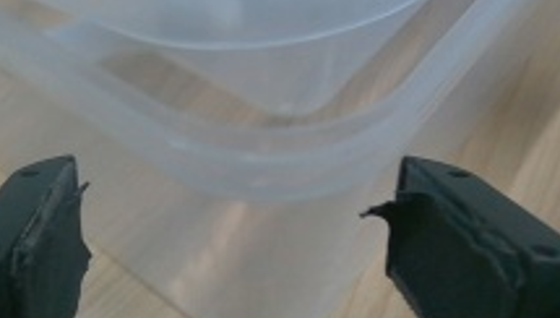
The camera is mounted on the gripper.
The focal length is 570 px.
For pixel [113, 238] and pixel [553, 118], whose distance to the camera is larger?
Pixel [553, 118]
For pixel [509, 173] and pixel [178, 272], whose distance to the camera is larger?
Pixel [509, 173]
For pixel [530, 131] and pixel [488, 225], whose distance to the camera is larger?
Pixel [530, 131]
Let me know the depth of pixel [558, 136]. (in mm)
248 millimetres
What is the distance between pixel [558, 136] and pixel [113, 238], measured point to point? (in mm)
183 millimetres
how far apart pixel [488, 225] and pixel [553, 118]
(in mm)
191 millimetres
